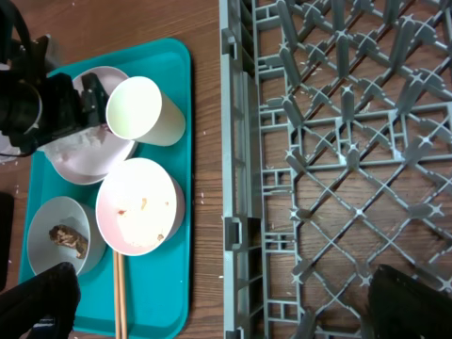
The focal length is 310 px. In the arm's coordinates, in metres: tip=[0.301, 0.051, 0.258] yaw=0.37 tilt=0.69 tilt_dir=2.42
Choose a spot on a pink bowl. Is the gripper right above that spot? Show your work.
Pink bowl: pixel (137, 180)
Going straight down, the gripper lands at: (309, 238)
Gap right in the picture ≈ -0.215 m
Gap up in the picture ≈ 0.071 m
Picture right, in the arm's axes = (cos(yaw), sin(yaw)) = (cos(0.37), sin(0.37)) = (0.932, 0.362)
Picture up, in the arm's axes = (-sin(yaw), cos(yaw)) = (-0.362, 0.932)
Move = gap right * picture right + gap up * picture up = -0.215 * (0.932, 0.362) + 0.071 * (-0.362, 0.932) = (-0.226, -0.012) m
New position = tip + move = (0.301, 0.051) + (-0.226, -0.012) = (0.075, 0.039) m
Distance to move = sqrt((-0.226)^2 + (-0.012)^2) = 0.226 m
Lined up (within 0.02 m)? 0.226 >= 0.02, so no
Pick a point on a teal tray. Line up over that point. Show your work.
Teal tray: pixel (156, 60)
Going straight down, the gripper lands at: (309, 238)
Gap right in the picture ≈ -0.212 m
Gap up in the picture ≈ 0.257 m
Picture right, in the arm's axes = (cos(yaw), sin(yaw)) = (cos(0.37), sin(0.37)) = (0.932, 0.362)
Picture up, in the arm's axes = (-sin(yaw), cos(yaw)) = (-0.362, 0.932)
Move = gap right * picture right + gap up * picture up = -0.212 * (0.932, 0.362) + 0.257 * (-0.362, 0.932) = (-0.291, 0.163) m
New position = tip + move = (0.301, 0.051) + (-0.291, 0.163) = (0.010, 0.214) m
Distance to move = sqrt((-0.291)^2 + 0.163^2) = 0.334 m
Lined up before the move (within 0.02 m)? 0.334 >= 0.02, so no
